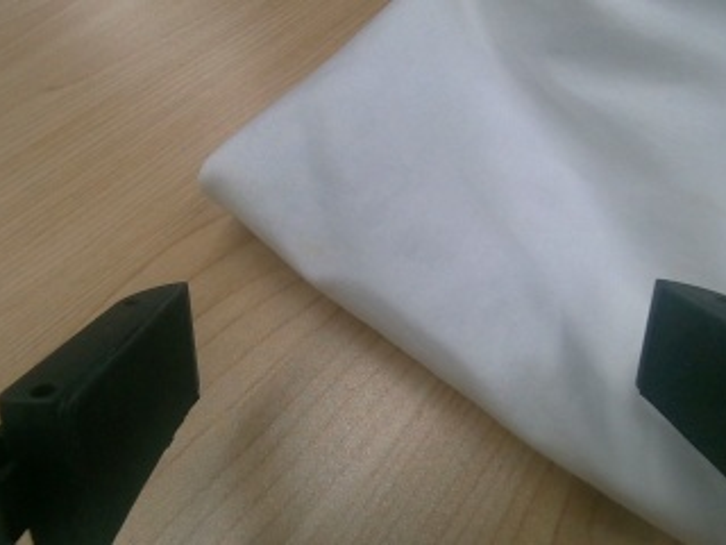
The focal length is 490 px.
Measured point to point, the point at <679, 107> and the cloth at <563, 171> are five centimetres apart.
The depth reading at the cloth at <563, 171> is thirteen centimetres.
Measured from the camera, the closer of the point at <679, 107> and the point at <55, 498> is the point at <55, 498>.
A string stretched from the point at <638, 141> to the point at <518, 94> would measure four centimetres.
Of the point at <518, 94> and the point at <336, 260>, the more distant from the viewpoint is the point at <518, 94>.
